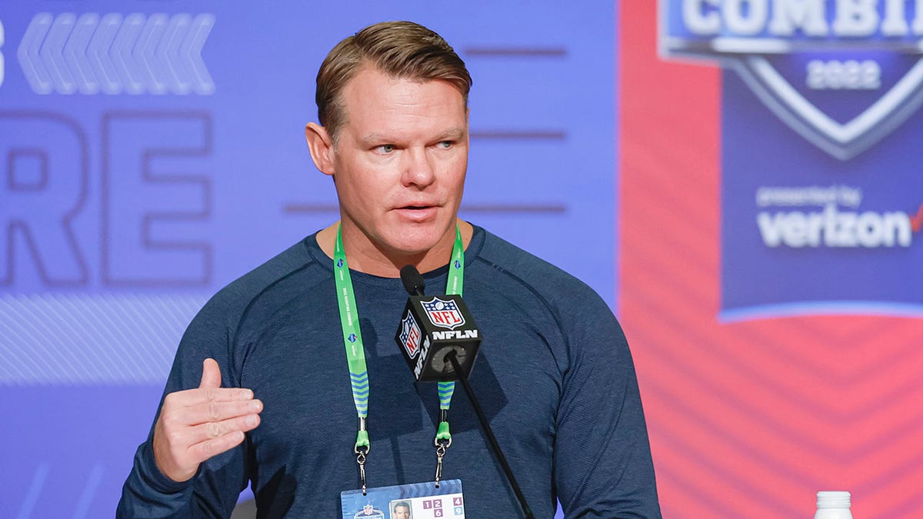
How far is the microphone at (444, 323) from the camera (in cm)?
409.7
